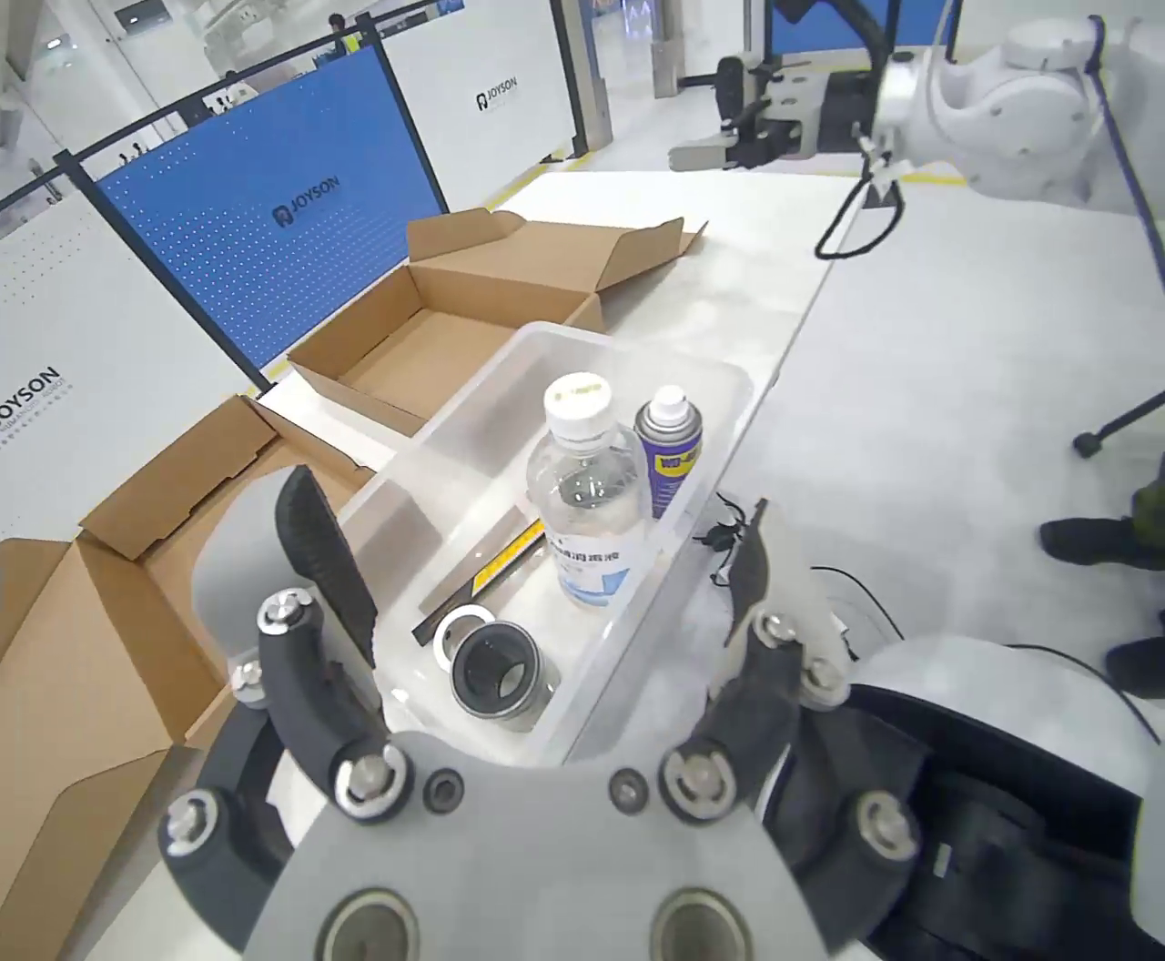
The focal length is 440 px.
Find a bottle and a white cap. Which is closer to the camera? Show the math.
Bottle: at (588, 469), depth ≈ 19.8 cm
White cap: at (580, 419), depth ≈ 17.7 cm
Depths: 17.7 < 19.8
Closer: white cap
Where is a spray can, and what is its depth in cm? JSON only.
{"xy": [669, 425], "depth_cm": 27.0}
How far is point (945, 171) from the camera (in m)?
1.957
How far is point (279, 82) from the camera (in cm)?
180.5
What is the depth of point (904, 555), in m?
0.980
